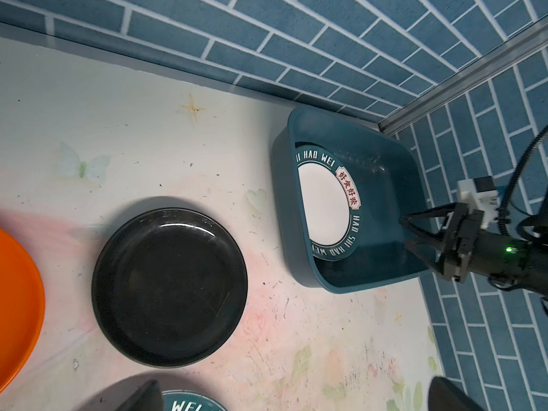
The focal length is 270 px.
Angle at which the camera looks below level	51°
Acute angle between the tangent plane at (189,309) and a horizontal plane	3°
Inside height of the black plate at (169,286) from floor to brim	1.1 cm
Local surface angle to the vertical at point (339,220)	85°
